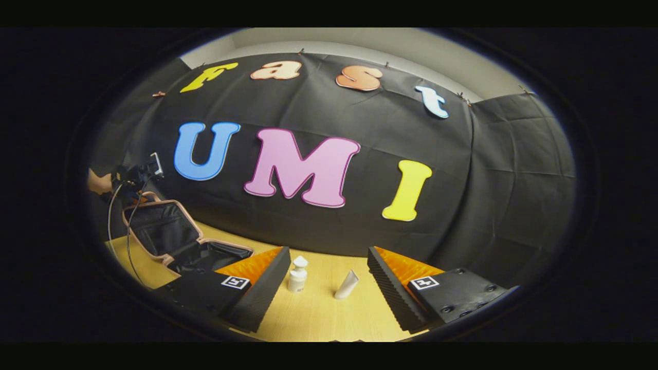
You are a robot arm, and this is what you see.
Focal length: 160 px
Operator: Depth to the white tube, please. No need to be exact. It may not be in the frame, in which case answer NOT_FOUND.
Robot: The depth is 362 mm.
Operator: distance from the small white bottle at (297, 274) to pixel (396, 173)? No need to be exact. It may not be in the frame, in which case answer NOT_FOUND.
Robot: Straight line: 507 mm.
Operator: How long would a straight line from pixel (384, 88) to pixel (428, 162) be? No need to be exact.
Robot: My estimate is 407 mm.
